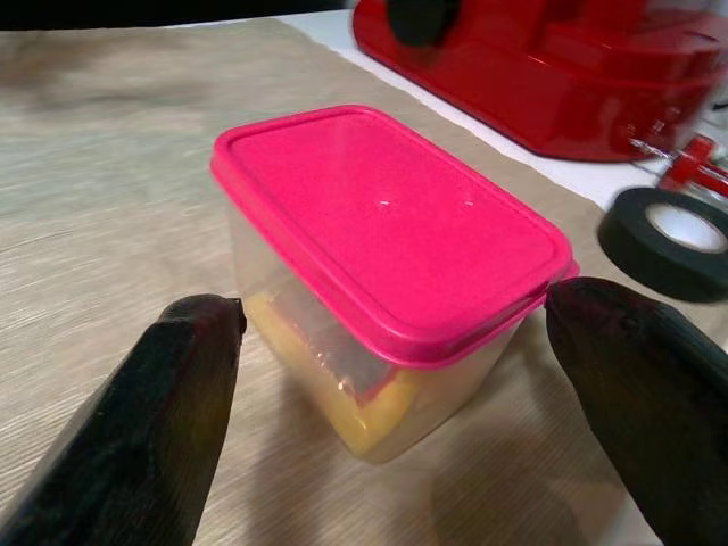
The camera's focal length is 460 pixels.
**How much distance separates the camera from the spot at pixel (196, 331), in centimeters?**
It's roughly 7.5cm from the lens.

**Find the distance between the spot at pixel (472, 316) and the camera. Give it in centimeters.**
It's 9.6cm away.

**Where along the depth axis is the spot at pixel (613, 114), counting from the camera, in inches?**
Approximately 10.9in.

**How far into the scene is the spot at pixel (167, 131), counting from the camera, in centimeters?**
Its depth is about 24.4cm.

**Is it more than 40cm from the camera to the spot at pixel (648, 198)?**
no

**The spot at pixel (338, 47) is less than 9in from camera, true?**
no

